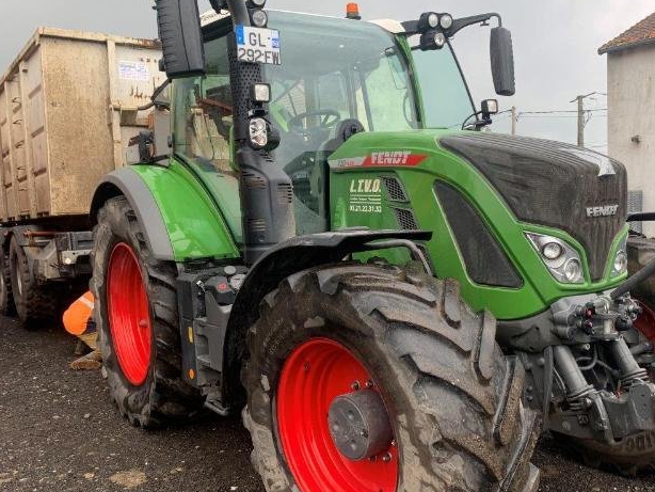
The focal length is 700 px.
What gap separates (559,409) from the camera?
2.70 m

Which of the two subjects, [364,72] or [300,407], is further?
[364,72]

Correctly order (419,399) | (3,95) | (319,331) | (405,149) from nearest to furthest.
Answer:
1. (419,399)
2. (319,331)
3. (405,149)
4. (3,95)

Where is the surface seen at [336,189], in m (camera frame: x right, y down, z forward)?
(0.05, -0.28, 3.49)

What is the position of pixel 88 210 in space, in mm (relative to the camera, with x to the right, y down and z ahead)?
(-2411, -354, 7043)

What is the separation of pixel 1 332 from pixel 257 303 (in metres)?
6.02

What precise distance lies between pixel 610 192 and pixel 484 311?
0.91 meters

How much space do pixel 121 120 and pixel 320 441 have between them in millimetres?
4912

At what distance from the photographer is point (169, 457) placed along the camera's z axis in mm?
4001

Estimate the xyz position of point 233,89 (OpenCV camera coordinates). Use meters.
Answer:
(-0.47, -0.78, 3.47)

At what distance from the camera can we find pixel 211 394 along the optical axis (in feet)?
11.7

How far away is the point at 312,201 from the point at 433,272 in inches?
36.3

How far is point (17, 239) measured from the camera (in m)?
8.07

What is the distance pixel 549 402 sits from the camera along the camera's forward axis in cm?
269

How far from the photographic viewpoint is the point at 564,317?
8.68 ft

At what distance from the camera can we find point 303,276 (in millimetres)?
2656

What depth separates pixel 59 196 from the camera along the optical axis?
270 inches

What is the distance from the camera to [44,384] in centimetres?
564

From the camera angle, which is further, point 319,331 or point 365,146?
point 365,146

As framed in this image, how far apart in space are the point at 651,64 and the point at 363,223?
56.1 feet

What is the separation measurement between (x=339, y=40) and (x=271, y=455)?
2290mm

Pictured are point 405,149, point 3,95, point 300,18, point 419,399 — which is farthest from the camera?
point 3,95

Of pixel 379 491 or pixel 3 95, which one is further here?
pixel 3 95
